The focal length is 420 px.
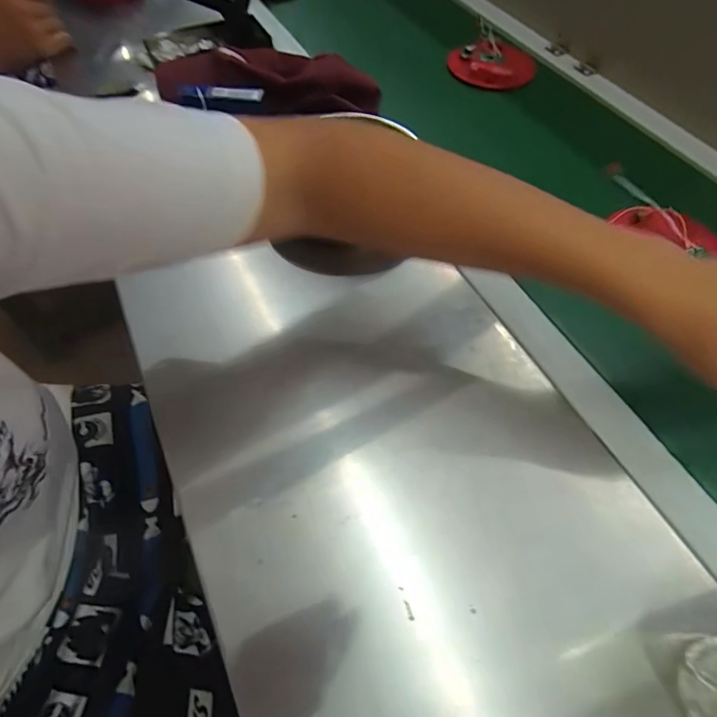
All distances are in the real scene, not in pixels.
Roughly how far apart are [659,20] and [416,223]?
2.074 ft

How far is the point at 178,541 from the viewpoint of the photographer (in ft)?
1.54

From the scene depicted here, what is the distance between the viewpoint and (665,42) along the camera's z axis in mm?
600

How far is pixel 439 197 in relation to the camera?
9.99 inches

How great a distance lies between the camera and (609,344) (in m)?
0.39

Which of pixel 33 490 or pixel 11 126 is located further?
pixel 33 490

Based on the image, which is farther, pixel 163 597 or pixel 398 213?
pixel 163 597

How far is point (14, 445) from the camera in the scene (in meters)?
0.25

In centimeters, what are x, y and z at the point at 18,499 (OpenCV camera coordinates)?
(-20.6, 8.5, 26.3)

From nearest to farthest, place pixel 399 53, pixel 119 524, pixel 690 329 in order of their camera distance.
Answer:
pixel 690 329 → pixel 119 524 → pixel 399 53

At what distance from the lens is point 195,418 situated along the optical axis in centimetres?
54.4

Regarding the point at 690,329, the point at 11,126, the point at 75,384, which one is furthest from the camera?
the point at 75,384

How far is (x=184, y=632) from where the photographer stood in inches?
16.91

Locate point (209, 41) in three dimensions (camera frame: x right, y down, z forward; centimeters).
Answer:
(-21.9, -46.6, 60.6)

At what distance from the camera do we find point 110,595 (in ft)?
1.32

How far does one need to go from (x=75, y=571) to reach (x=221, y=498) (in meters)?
0.18

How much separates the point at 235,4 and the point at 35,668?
815mm

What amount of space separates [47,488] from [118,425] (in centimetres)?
15.5

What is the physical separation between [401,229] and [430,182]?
0.123ft

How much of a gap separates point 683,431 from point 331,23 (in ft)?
2.99

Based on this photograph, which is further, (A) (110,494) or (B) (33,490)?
(A) (110,494)

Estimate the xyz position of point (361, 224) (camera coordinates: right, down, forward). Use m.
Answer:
(0.003, -0.091, 0.283)

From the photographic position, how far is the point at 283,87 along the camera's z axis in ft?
1.58
